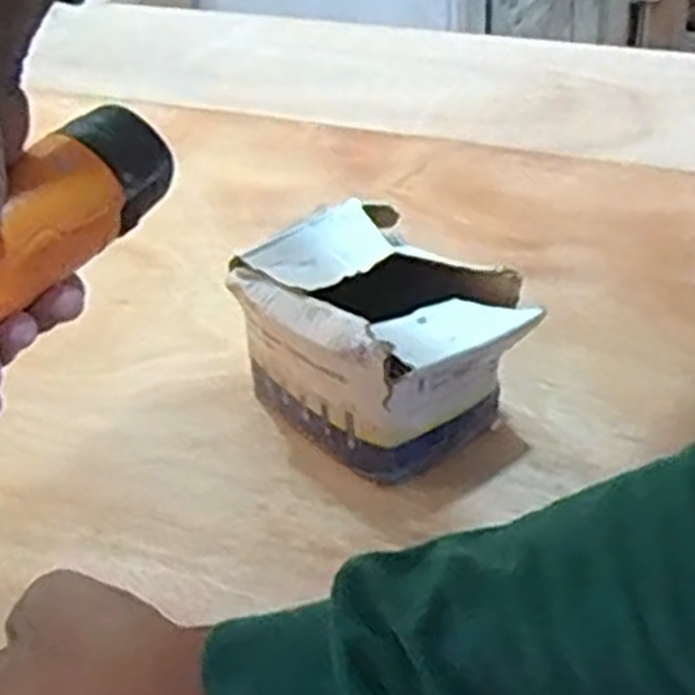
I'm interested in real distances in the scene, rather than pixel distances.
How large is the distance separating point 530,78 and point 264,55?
0.961 feet

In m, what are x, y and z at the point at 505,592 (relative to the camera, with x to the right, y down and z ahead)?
(0.049, 0.076, 0.299)

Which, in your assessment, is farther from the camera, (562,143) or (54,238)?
(562,143)

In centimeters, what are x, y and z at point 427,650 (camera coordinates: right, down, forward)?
(2.5, 9.3, 29.8)

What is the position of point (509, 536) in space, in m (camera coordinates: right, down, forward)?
(0.054, 0.063, 0.321)

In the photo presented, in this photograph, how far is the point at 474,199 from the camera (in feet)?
2.49

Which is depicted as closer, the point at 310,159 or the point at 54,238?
the point at 54,238

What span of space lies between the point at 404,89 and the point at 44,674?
73.3 centimetres

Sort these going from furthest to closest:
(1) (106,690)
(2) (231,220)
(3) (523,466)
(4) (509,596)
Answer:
1. (2) (231,220)
2. (3) (523,466)
3. (1) (106,690)
4. (4) (509,596)

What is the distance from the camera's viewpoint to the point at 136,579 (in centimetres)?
50.2

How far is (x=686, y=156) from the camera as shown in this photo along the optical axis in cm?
79.5

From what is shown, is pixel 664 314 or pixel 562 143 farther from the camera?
pixel 562 143

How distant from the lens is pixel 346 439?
20.87 inches

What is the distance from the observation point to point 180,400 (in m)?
0.61

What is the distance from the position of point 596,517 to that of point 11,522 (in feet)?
1.16

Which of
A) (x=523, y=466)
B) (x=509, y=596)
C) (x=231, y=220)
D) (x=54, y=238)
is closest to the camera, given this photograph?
(x=509, y=596)

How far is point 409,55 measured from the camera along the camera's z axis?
1.03 metres

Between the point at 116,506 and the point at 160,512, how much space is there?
0.03 metres

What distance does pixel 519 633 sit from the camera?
0.29 meters

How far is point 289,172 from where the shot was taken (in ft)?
2.71

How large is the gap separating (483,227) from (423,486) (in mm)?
264

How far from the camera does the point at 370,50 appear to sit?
1056 mm

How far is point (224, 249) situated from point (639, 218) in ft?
1.04
